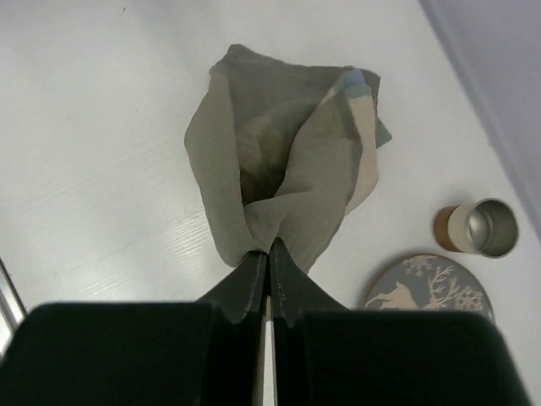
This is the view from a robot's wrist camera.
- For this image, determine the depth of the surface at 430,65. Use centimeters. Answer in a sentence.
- The camera is 52.7 centimeters from the surface at 430,65.
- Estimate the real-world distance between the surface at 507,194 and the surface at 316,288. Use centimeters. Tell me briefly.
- approx 57.4 centimeters
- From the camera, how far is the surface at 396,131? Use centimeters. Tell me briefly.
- Approximately 50.2 centimeters.
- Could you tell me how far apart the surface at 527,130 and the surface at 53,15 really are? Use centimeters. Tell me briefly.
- Looks like 69.3 centimeters.
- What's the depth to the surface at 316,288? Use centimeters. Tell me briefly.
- About 8.8 centimeters from the camera.
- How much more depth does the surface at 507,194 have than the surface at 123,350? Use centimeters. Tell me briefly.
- Roughly 49.4 centimeters.
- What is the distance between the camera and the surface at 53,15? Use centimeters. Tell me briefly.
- Close to 43.9 centimeters.
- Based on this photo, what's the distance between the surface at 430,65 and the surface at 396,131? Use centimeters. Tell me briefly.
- Around 13.3 centimeters.
